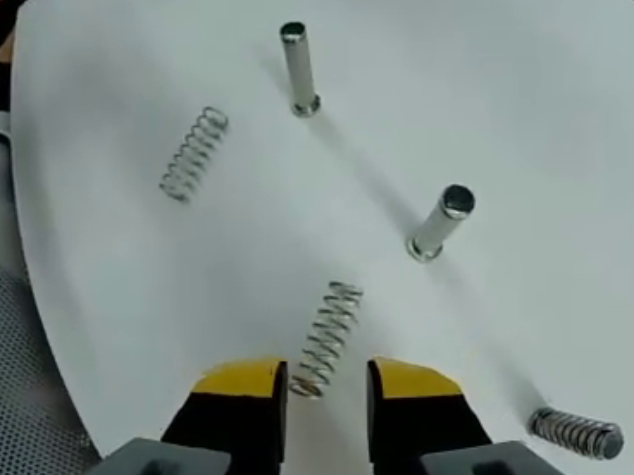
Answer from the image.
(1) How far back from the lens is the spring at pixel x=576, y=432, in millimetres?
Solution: Around 102 mm.
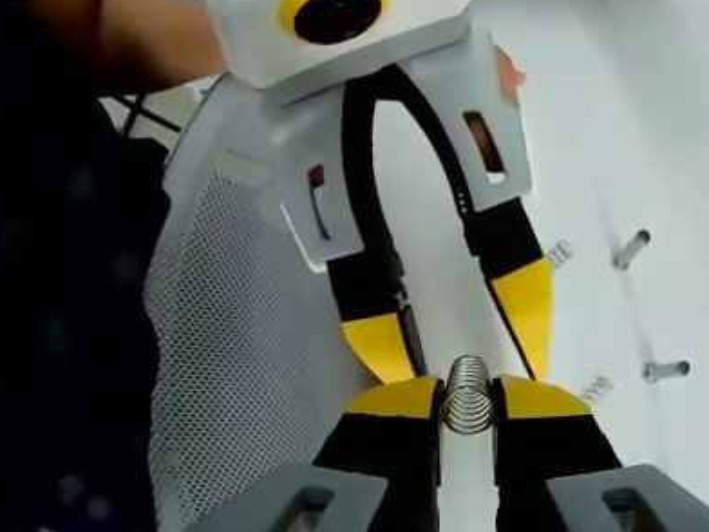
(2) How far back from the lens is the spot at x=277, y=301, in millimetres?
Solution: Around 290 mm.
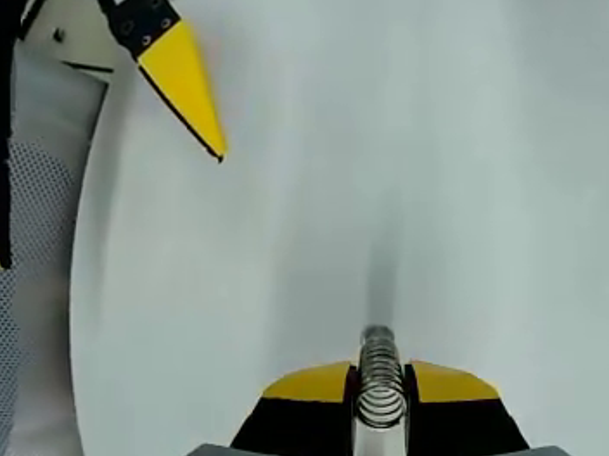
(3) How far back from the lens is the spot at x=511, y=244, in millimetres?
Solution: Around 169 mm.
